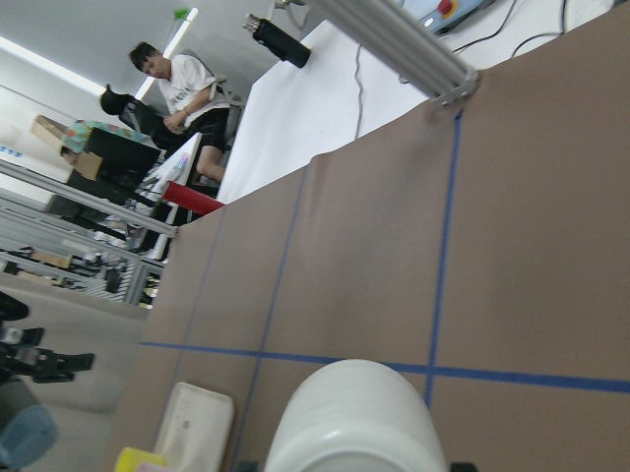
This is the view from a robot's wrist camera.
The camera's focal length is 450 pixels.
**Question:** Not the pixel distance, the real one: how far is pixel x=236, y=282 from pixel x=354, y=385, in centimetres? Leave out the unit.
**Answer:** 83.0

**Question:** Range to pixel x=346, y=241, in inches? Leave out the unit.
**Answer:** 28.4

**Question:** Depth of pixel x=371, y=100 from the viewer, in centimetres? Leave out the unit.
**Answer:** 103.5

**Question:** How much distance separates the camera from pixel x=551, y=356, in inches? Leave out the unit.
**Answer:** 16.3

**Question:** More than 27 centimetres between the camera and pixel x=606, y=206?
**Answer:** yep

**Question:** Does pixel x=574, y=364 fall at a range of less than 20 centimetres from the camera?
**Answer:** nope

